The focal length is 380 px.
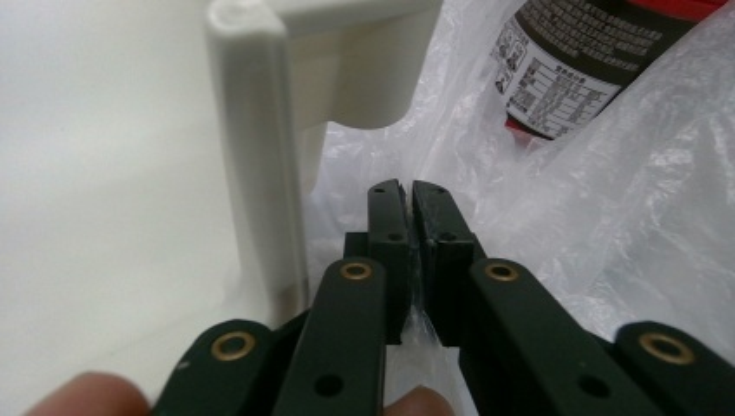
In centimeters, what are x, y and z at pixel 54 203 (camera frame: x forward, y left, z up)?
(11.0, 9.2, 0.1)

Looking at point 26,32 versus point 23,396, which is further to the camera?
point 26,32

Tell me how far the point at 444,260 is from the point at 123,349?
3.22 inches

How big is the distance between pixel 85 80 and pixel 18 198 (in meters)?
0.050

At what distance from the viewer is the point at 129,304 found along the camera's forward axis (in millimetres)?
98

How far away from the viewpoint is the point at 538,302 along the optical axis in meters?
0.062

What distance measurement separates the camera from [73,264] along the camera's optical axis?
4.01 inches

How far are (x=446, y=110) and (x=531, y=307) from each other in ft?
0.309

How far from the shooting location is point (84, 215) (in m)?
0.109

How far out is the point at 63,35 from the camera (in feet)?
0.475

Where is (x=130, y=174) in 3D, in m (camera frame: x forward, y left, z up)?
(0.118, 0.075, 0.011)

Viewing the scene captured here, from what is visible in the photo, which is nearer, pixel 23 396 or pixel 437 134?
pixel 23 396

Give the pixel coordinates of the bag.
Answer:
(607, 226)

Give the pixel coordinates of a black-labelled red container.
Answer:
(581, 59)

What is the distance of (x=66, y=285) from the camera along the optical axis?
9.9 centimetres

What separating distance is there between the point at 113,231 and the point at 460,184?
0.345 ft

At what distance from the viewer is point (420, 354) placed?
0.085m

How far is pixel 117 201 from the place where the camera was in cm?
11.2
